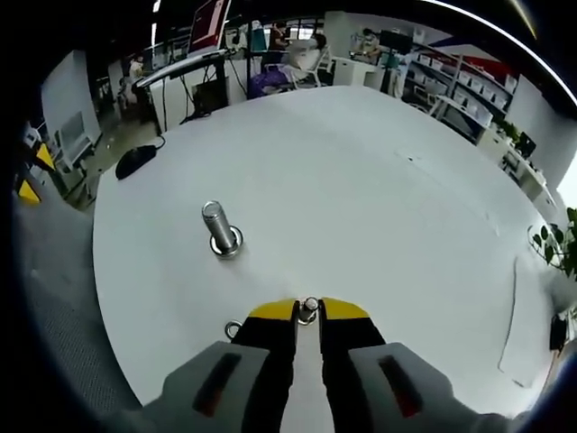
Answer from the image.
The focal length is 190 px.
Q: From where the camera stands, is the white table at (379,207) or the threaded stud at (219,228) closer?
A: It looks like the threaded stud is nearer.
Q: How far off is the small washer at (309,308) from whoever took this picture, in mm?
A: I'd say 114 mm.
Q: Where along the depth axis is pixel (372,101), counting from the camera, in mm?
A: I'd say 609 mm.
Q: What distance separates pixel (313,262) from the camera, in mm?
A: About 195 mm.
